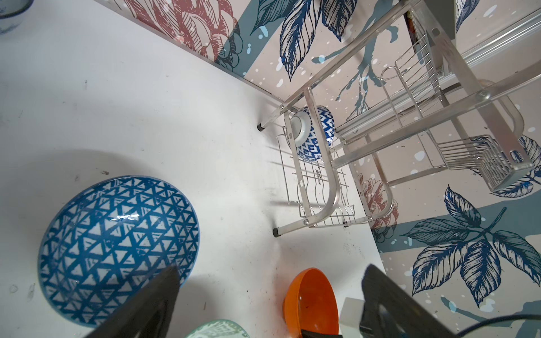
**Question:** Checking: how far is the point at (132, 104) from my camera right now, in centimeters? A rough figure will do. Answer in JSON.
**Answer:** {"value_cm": 27}

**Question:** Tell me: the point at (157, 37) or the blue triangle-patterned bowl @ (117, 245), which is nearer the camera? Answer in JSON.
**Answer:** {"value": "blue triangle-patterned bowl @ (117, 245)"}

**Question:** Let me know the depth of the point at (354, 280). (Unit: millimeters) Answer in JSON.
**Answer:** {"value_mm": 507}

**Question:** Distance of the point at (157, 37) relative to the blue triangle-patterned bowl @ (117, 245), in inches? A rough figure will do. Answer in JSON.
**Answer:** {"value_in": 13}

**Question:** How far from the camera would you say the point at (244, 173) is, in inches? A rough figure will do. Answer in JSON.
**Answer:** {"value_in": 15}

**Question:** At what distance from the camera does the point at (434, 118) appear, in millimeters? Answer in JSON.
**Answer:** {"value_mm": 212}

